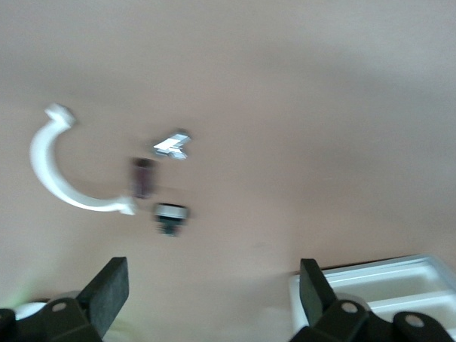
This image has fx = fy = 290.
**From where the fingers are now, what move reaches the clip located at (53, 172)? Give all three directions. In centimetres, please.**
The end effector reaches the clip located at (53, 172) with its fingertips after moving 27.9 centimeters left, 2.3 centimeters up and 30.8 centimeters forward.

